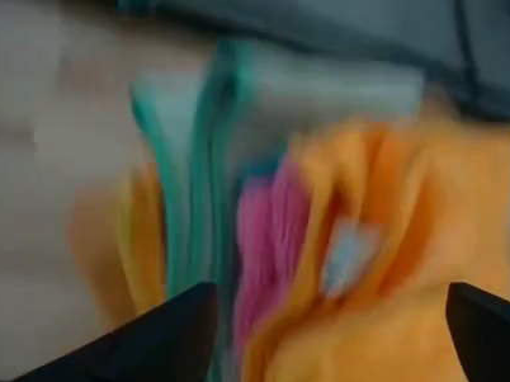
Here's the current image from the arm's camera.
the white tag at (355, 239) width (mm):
19
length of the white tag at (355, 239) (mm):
33
